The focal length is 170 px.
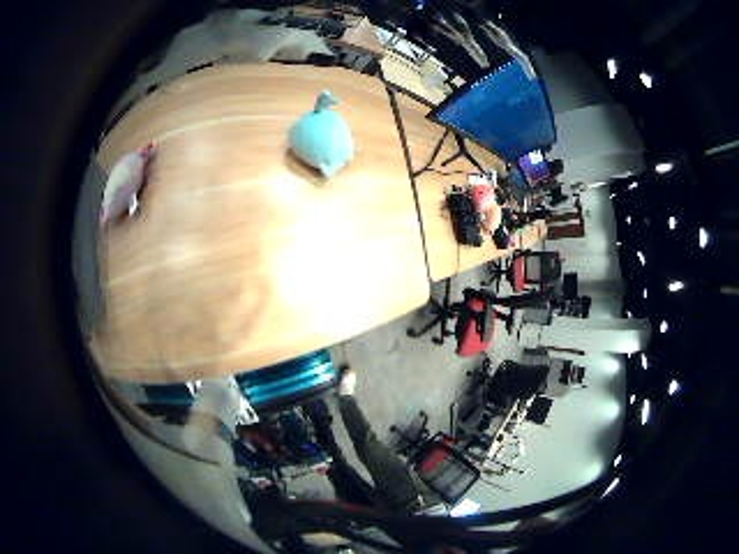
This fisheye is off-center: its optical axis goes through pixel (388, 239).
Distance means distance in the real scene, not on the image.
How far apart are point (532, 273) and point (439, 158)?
4976mm

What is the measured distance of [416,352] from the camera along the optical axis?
141.1cm

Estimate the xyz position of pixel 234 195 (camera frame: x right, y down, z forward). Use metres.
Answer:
(-0.261, -0.104, 0.226)

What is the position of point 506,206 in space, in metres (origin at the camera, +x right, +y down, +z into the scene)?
(0.748, -0.300, 0.904)

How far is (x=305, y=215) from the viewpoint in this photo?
298 mm

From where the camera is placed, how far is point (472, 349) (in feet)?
3.439

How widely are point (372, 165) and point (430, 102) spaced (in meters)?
0.634

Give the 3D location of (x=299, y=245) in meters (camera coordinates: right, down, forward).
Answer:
(-0.155, -0.017, 0.289)

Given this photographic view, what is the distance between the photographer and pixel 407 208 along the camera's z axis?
435 millimetres

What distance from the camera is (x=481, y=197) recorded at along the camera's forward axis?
0.636 meters

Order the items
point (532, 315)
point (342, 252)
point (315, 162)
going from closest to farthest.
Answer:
point (315, 162)
point (342, 252)
point (532, 315)

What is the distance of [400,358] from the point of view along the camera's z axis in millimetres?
1310

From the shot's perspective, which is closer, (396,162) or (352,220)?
(352,220)

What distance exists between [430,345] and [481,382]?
1.662m

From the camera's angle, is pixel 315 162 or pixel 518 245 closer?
pixel 315 162

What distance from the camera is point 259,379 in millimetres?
274

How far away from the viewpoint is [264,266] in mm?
253

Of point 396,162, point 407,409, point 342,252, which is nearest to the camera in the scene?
point 342,252

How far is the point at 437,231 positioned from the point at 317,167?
1.374 ft

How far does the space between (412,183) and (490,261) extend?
7.503 feet

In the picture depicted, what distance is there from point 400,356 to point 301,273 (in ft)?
4.377

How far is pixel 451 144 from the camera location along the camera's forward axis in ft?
2.234
